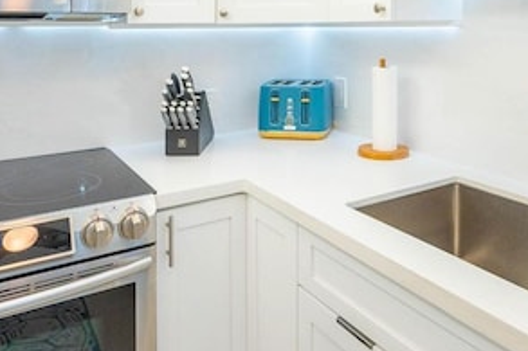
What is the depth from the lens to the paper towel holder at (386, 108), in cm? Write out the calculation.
Edge pixels: (385, 58), (367, 159)
Physical span parallel to the image plane ≈ 36.3 cm
Span in pixels = √((385 - 367)² + (159 - 58)²) = 103 px
Focal length ≈ 520 px
Depth = focal length · physical span / span in pixels = 520 · 36.3 / 103 = 183.3 cm
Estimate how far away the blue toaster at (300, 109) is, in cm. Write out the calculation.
Edge pixels: (258, 109), (334, 109)
Physical span parallel to the image plane ≈ 31.2 cm
Span in pixels = 334 - 258 = 76 px
Depth = focal length · physical span / span in pixels = 520 · 31.2 / 76 = 213.5 cm
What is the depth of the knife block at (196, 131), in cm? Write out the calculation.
Edge pixels: (196, 92), (196, 156)
Physical span parallel to the image plane ≈ 22.7 cm
Span in pixels = 156 - 92 = 64 px
Depth = focal length · physical span / span in pixels = 520 · 22.7 / 64 = 184.4 cm
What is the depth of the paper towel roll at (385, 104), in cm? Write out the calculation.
Edge pixels: (384, 58), (384, 152)
Physical span parallel to the image plane ≈ 33.0 cm
Span in pixels = 152 - 58 = 94 px
Depth = focal length · physical span / span in pixels = 520 · 33.0 / 94 = 182.6 cm
